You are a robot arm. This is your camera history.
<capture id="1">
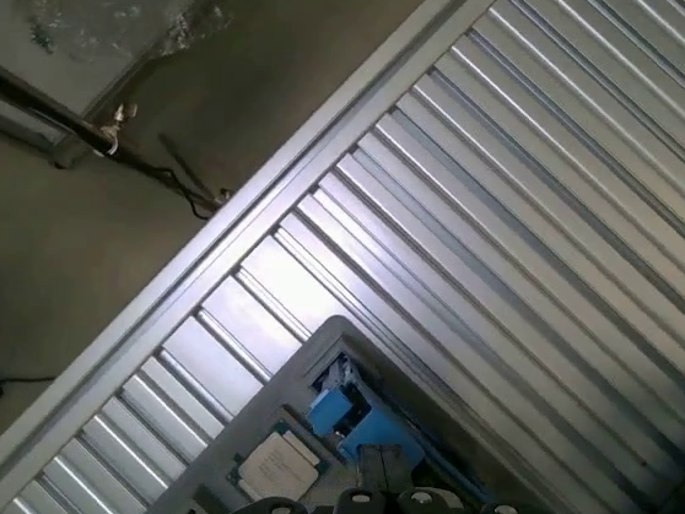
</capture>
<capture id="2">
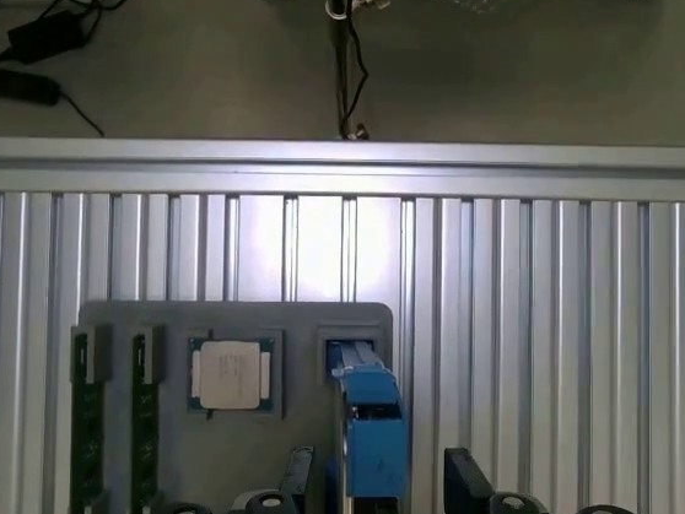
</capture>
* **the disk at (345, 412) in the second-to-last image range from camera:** 17.1 cm
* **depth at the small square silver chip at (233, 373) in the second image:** 29.5 cm
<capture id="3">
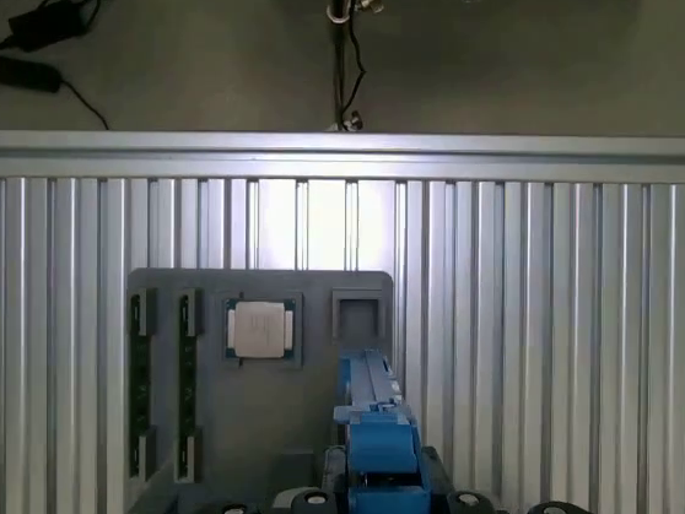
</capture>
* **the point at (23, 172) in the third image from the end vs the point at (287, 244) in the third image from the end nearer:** The point at (287, 244) in the third image from the end
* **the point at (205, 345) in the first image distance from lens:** 33.5 cm
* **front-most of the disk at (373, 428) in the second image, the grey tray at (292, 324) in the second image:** The disk
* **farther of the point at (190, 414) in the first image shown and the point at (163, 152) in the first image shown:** The point at (163, 152) in the first image shown
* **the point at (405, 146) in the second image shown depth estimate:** 32.9 cm
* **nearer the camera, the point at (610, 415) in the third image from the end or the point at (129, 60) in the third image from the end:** The point at (610, 415) in the third image from the end
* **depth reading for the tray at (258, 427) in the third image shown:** 37.1 cm
